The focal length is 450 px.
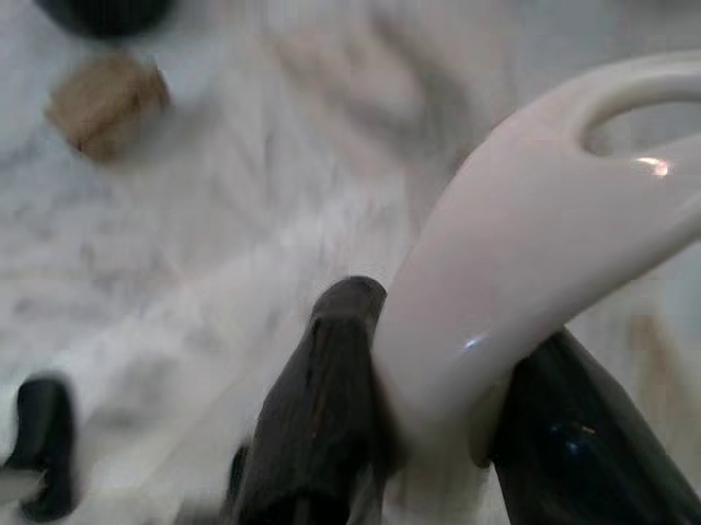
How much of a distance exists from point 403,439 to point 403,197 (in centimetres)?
68.5

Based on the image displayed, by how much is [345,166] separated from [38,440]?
587 mm

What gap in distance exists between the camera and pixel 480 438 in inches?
2.60

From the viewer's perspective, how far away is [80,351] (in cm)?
63.0

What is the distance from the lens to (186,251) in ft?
2.221

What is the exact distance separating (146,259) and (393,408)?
686mm

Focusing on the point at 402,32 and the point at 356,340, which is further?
the point at 402,32

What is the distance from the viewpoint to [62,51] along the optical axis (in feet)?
2.654

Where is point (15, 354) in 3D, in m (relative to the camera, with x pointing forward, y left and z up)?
(0.622, 0.480, -0.143)

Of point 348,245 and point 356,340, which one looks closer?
point 356,340

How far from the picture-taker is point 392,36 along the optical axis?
2.740ft

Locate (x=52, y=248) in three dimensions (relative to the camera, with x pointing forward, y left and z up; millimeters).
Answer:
(658, 454, 10)

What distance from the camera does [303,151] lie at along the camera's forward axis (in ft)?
2.421

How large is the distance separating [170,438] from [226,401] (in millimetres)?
90

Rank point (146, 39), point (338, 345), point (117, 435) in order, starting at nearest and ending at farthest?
1. point (338, 345)
2. point (117, 435)
3. point (146, 39)

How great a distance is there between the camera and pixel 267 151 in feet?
2.414

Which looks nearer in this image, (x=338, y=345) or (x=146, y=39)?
(x=338, y=345)

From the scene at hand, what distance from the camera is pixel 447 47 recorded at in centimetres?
84.4

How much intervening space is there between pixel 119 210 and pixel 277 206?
0.245 meters

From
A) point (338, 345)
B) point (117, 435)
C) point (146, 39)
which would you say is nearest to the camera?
point (338, 345)

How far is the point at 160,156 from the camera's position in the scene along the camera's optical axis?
2.370 feet

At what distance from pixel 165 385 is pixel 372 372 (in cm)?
65.3

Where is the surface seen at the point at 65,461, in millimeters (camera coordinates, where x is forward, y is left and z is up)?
(587, 387, -278)
